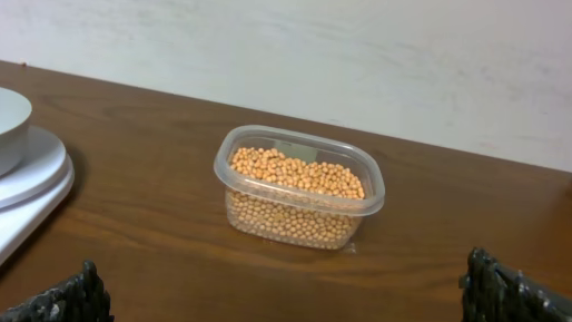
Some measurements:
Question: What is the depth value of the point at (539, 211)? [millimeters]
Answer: About 508 mm.

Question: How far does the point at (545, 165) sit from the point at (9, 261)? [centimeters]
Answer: About 78.0 cm.

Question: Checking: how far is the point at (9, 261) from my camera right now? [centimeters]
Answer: About 27.2 cm.

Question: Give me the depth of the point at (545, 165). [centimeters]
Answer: About 65.0 cm.

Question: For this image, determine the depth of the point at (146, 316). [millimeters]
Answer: About 257 mm.

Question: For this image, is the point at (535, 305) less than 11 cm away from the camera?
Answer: Yes.

